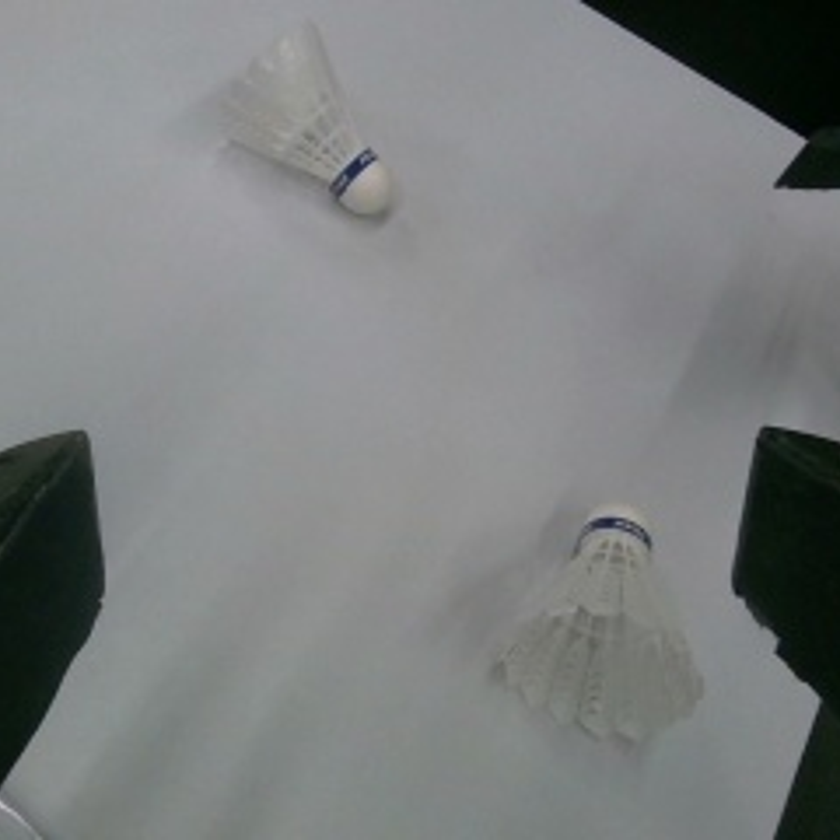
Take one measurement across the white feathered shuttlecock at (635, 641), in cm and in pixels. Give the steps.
True span ≈ 5.2 cm
Edges: (555, 591), (700, 683)
Apparent span = sqrt((700 - 555)^2 + (683 - 591)^2) = 172 px
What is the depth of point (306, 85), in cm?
32.4
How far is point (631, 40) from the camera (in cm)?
46.8
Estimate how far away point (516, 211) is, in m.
0.38
